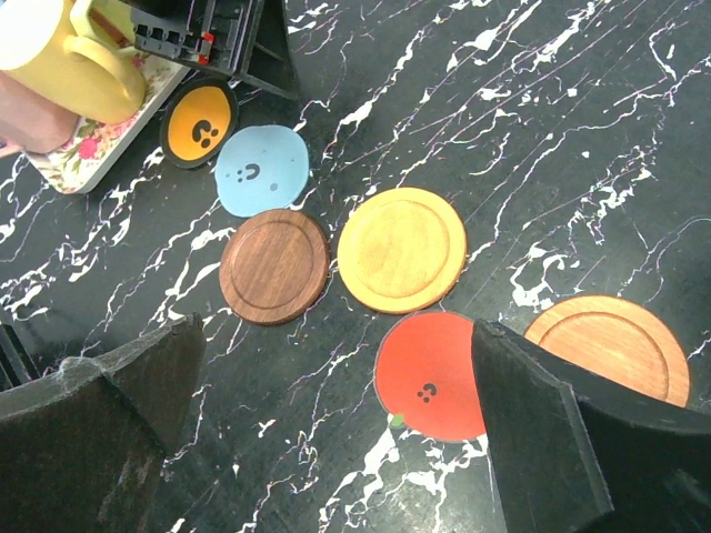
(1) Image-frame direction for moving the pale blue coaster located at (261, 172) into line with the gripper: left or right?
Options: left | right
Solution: right
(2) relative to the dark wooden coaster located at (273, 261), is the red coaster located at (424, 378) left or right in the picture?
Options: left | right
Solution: right
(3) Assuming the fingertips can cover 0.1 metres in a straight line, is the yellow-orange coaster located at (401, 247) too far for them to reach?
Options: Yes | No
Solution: Yes
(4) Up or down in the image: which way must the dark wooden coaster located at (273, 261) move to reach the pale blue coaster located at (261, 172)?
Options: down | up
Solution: up
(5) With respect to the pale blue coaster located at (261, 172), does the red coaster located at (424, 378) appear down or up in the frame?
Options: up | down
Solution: down
